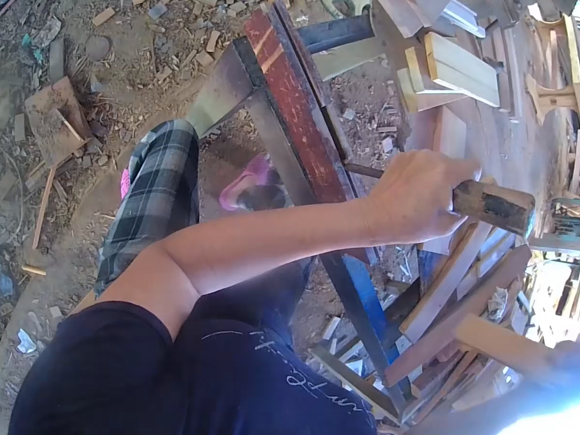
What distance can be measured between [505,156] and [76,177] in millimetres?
2809

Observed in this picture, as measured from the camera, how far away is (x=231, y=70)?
14.80 inches

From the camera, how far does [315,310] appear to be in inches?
48.93

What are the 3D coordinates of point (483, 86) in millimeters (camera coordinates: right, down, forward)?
(422, -276, 493)

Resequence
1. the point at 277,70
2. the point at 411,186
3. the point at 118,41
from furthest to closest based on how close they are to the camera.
the point at 118,41 → the point at 277,70 → the point at 411,186

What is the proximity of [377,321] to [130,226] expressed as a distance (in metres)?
0.465

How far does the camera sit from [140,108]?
0.858 metres

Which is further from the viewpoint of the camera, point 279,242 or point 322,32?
point 322,32

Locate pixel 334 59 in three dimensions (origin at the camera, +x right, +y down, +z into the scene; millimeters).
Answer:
(138, -490, 821)

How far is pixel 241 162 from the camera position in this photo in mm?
1018

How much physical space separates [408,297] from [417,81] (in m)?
0.423

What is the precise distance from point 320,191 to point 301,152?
5.8 centimetres

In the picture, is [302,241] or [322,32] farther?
[322,32]

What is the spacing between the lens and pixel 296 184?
1.432 feet

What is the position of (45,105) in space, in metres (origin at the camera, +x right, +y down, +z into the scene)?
(-0.815, -0.347, 0.674)

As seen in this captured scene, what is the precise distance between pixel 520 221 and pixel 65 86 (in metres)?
1.138

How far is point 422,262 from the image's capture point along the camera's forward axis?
1.735ft

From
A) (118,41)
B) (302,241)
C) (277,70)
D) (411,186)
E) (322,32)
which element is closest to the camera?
(411,186)

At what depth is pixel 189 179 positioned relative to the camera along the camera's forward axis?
0.538m

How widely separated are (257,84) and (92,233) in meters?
0.797

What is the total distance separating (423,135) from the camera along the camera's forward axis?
48.7 centimetres

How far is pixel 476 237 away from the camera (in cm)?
59.1

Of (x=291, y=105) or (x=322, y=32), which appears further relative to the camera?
(x=322, y=32)
